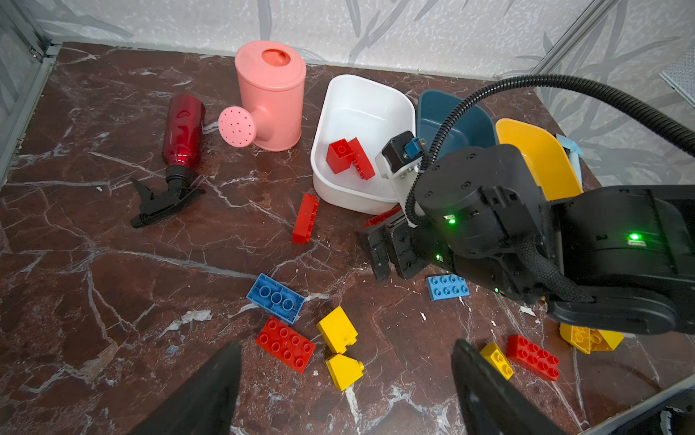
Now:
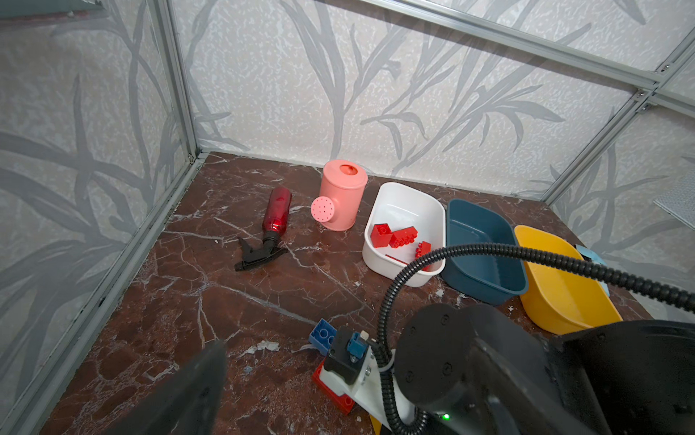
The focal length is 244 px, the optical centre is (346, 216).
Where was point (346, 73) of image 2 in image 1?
out of view
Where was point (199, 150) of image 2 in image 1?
[45, 41]
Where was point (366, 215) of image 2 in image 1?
[314, 124]
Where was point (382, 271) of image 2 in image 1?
[335, 201]
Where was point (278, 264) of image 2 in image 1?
[198, 208]
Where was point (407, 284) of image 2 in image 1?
[369, 210]
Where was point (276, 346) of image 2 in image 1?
[207, 314]
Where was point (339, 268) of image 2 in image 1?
[283, 202]
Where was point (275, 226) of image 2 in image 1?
[181, 158]
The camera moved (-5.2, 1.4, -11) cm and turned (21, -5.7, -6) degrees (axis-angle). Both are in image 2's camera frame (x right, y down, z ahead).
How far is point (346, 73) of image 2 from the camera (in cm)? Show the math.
In image 1: out of view, so can't triangulate
Depth by eye: about 60.0 cm
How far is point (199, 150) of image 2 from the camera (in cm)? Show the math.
In image 1: (45, 41)
Lens distortion: small, but non-square pixels can throw off triangulation
Depth by eye: about 67.8 cm
